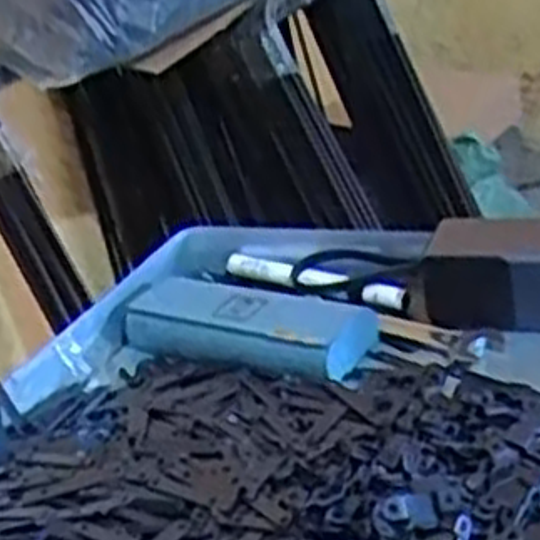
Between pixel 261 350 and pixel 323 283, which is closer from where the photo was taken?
pixel 261 350

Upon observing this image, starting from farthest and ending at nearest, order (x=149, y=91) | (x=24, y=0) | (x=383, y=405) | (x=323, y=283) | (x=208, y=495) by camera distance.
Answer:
1. (x=149, y=91)
2. (x=24, y=0)
3. (x=323, y=283)
4. (x=383, y=405)
5. (x=208, y=495)

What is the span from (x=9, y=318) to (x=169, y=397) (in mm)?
1079

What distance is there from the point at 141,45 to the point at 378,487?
970 mm

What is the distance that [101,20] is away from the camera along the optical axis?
4.458 feet

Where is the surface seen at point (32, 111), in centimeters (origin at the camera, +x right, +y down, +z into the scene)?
(-36.8, -24.7, 177.3)

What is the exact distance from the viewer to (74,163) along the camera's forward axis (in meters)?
1.81

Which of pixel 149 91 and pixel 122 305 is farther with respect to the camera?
pixel 149 91

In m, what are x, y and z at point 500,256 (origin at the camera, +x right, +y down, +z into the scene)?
(0.134, -0.008, 0.647)

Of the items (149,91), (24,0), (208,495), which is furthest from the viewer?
(149,91)

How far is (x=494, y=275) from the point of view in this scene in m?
0.65

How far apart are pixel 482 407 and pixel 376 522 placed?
114mm

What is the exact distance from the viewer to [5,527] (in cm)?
53.6

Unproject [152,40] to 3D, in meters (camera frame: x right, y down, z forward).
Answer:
(-0.143, -0.281, 1.393)

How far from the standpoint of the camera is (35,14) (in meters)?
1.37

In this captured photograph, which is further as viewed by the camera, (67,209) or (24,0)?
(67,209)

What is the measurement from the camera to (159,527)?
526 millimetres

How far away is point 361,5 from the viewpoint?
68.12 inches

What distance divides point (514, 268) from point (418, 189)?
3.999 feet

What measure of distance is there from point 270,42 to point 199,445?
1056 millimetres

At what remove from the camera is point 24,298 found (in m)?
1.67

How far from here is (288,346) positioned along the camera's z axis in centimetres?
65.0

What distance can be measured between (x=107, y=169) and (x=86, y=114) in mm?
97
